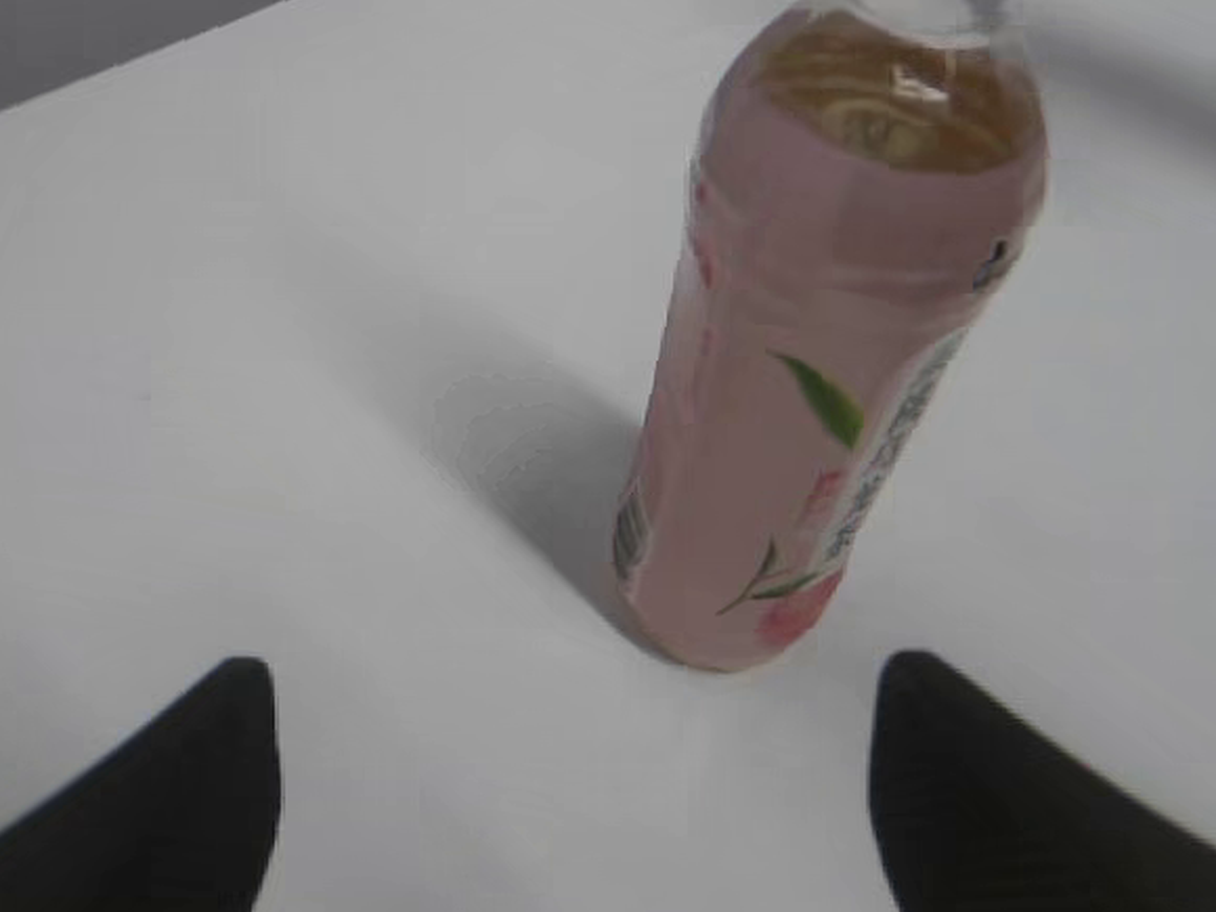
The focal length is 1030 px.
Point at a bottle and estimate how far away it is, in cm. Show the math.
Location: (829, 357)
Edge pixels: (675, 273), (967, 335)
Apparent size = sqrt((967 - 675)**2 + (335 - 273)**2) = 299 px
Physical size ~ 5.7 cm
Distance from the camera = focal length * physical size / apparent size = 1030 * 5.7 / 299 = 19.6 cm
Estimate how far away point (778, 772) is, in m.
0.28
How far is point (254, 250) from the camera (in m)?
0.40
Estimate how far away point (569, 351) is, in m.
0.37
